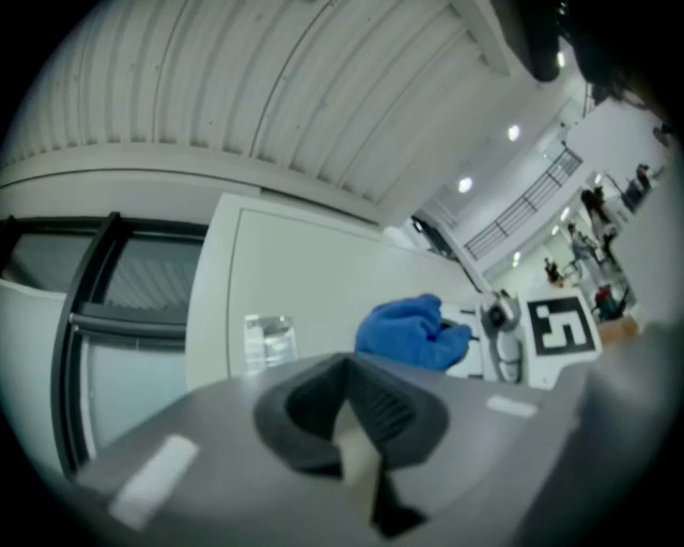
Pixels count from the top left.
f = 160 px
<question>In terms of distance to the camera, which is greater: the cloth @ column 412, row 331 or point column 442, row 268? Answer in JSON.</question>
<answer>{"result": "point column 442, row 268"}</answer>
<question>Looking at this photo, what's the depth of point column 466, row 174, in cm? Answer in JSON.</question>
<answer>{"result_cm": 409.5}</answer>
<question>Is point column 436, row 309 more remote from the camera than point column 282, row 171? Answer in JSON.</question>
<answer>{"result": false}</answer>
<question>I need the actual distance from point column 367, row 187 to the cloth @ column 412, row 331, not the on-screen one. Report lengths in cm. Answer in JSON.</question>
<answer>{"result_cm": 156.8}</answer>
